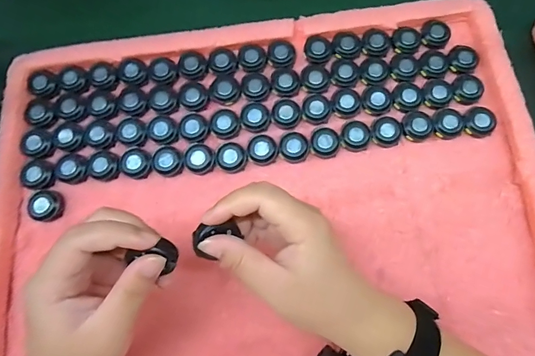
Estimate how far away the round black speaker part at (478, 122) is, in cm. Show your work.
Opposite edges: (464, 122), (496, 122)
Actual size ≈ 3.1 cm
Apparent size = 496 - 464 = 32 px
Focal length ≈ 380 px
Depth = focal length · actual size / apparent size = 380 · 3.1 / 32 = 36.8 cm
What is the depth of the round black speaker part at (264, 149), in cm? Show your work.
Opposite edges: (247, 149), (277, 149)
Actual size ≈ 2.9 cm
Apparent size = 277 - 247 = 30 px
Depth = focal length · actual size / apparent size = 380 · 2.9 / 30 = 36.7 cm
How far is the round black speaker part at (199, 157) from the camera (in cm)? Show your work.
Opposite edges: (200, 143), (200, 174)
Actual size ≈ 2.9 cm
Apparent size = 174 - 143 = 31 px
Depth = focal length · actual size / apparent size = 380 · 2.9 / 31 = 35.5 cm
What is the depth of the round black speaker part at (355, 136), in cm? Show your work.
Opposite edges: (355, 120), (355, 151)
Actual size ≈ 3.0 cm
Apparent size = 151 - 120 = 31 px
Depth = focal length · actual size / apparent size = 380 · 3.0 / 31 = 36.8 cm
